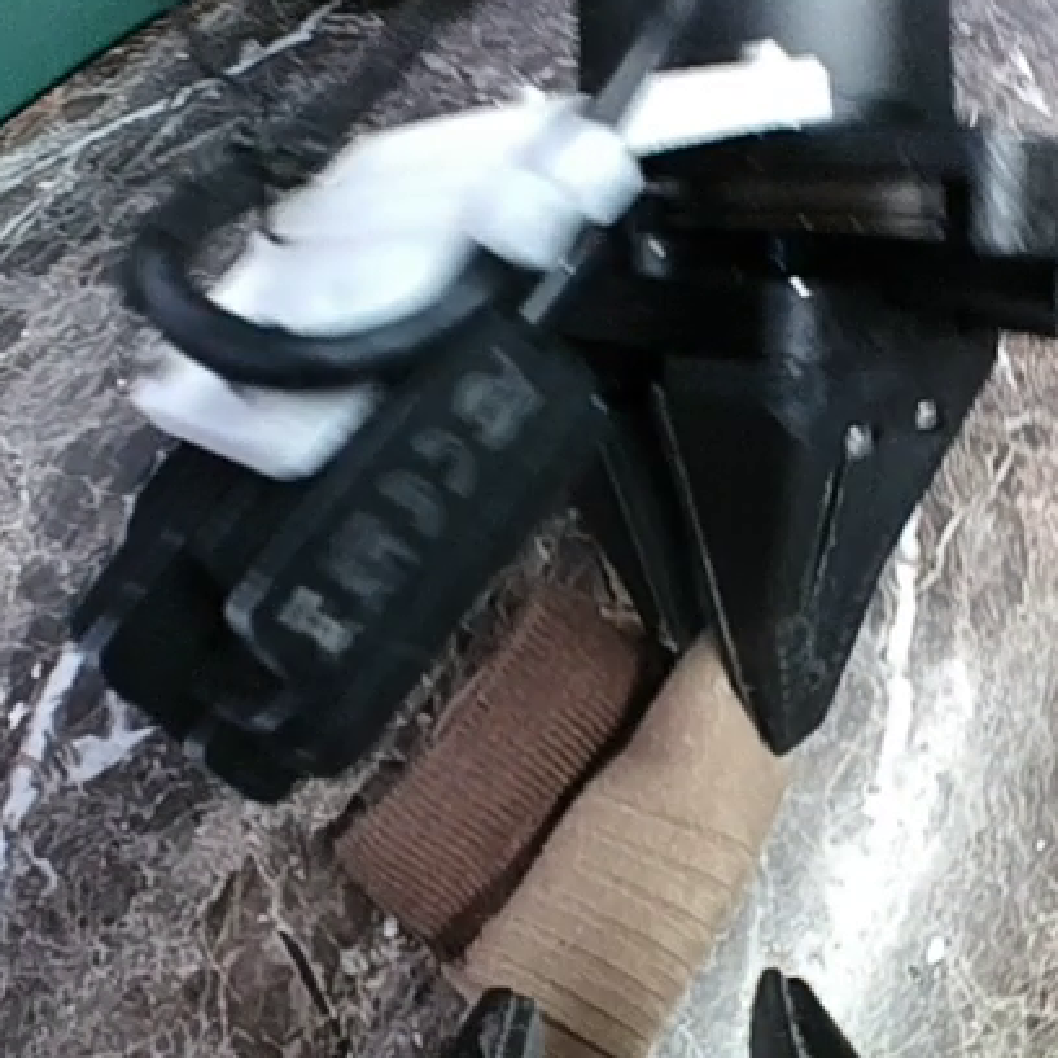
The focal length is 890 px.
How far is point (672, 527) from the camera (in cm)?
14.0
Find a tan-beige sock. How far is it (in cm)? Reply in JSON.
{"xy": [605, 934], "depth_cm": 12.9}
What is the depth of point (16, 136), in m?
0.22
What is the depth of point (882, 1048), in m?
0.15
